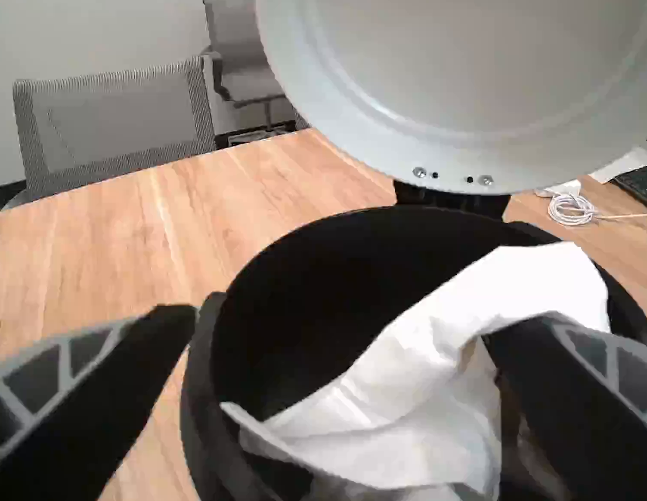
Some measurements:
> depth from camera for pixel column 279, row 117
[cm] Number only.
249.5
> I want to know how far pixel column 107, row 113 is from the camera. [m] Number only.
0.916
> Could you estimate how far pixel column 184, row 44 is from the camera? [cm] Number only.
223.0
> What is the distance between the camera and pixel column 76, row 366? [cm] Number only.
7.6
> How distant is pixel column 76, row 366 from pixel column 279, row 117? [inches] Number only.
101.1
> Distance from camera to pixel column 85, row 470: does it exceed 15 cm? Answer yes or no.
no
